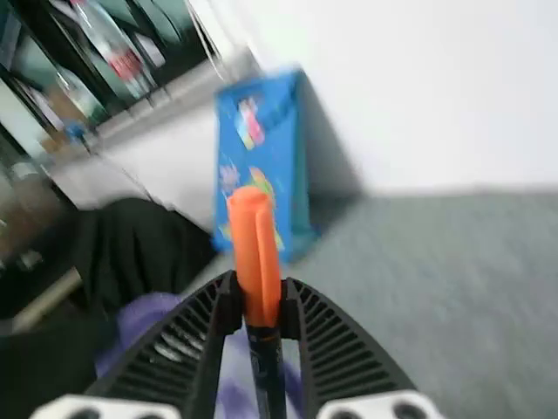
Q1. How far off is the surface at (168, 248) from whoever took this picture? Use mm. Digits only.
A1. 848

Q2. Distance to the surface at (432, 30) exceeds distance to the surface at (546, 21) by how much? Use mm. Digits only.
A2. 63

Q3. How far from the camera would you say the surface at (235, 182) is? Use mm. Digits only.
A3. 632

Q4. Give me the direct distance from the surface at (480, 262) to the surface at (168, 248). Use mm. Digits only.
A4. 644

